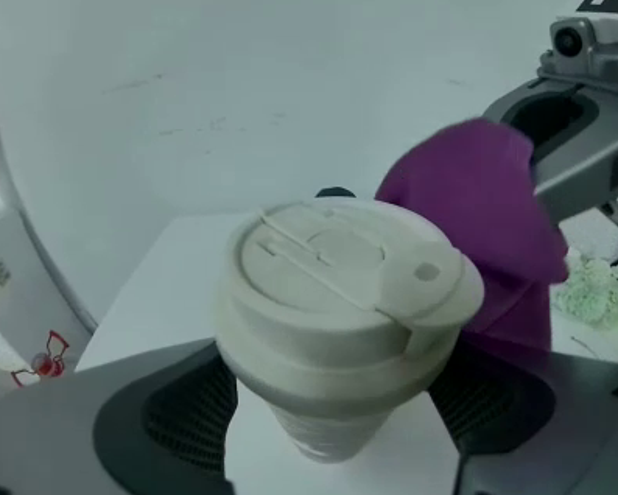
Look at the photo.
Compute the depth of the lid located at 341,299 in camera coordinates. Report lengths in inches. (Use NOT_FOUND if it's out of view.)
About 2.0 inches.
